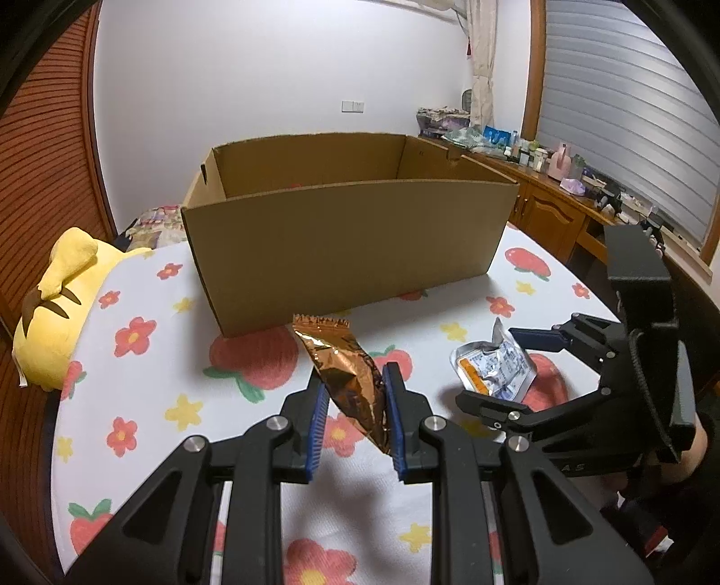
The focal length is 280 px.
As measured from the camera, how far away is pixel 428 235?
0.232 m

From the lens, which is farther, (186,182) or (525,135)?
(186,182)

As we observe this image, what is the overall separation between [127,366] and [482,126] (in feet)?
7.456

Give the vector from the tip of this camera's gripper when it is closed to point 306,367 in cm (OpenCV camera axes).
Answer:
(-3.9, 1.9, 7.7)

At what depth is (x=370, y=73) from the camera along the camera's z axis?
5.064 ft

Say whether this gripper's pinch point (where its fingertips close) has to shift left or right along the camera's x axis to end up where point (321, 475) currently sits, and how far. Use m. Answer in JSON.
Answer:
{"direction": "left", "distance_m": 0.022}

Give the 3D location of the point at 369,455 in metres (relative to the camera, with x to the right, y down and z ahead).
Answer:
(0.007, 0.101, 0.158)

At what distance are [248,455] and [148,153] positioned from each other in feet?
7.209

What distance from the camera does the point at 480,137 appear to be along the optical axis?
160.4 cm

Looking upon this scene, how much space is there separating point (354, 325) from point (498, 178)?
0.223 meters

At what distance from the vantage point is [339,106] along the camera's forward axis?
166.6 centimetres

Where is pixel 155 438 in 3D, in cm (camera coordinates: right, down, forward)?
(-14.7, 10.2, 14.0)

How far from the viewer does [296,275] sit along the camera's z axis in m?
0.206

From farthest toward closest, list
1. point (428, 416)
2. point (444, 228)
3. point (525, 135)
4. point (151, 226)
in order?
point (525, 135)
point (151, 226)
point (444, 228)
point (428, 416)

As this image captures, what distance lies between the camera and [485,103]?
1.516 meters

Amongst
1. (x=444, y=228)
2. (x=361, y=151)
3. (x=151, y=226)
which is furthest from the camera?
(x=151, y=226)

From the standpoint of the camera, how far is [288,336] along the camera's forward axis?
0.229 meters

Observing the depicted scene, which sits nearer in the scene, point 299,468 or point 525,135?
point 299,468

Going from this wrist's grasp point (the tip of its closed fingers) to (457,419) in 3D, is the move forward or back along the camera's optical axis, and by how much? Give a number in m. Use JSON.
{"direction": "forward", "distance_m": 0.047}

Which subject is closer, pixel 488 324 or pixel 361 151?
pixel 488 324

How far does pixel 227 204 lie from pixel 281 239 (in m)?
0.044

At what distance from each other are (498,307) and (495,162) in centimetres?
149.7

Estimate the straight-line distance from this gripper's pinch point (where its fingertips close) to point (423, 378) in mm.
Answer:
95

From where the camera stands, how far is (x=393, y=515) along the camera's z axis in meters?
0.126

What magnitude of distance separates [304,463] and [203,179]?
0.872 ft

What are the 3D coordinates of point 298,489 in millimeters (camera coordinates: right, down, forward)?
(-36, 117, 136)

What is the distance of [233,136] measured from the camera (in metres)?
1.543
